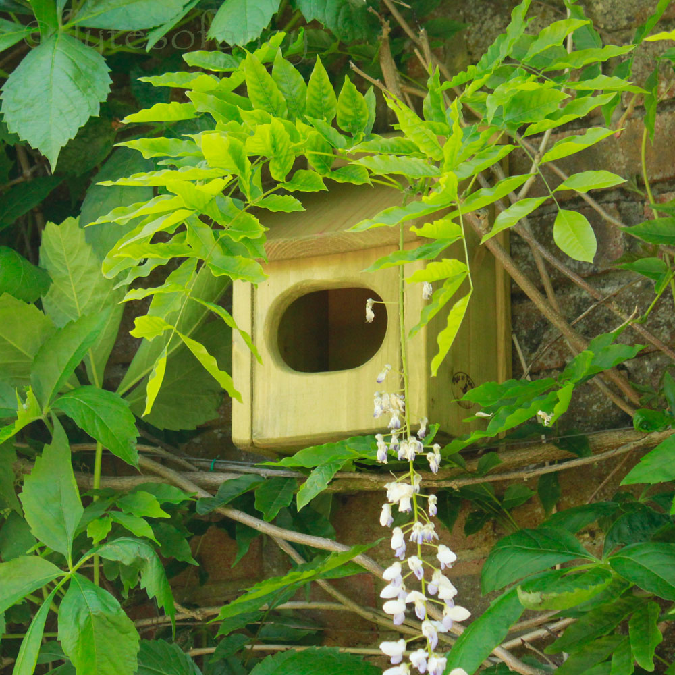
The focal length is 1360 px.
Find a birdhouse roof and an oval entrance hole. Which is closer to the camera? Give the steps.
Birdhouse roof: pixel (331, 222), depth: about 129.6 cm
Oval entrance hole: pixel (330, 331), depth: about 150.6 cm
Compare the depths: 129.6 < 150.6
Closer: birdhouse roof
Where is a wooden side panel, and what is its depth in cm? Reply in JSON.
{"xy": [241, 364], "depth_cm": 133.2}
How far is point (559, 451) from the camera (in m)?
1.304
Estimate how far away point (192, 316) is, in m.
1.416
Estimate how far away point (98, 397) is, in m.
1.282
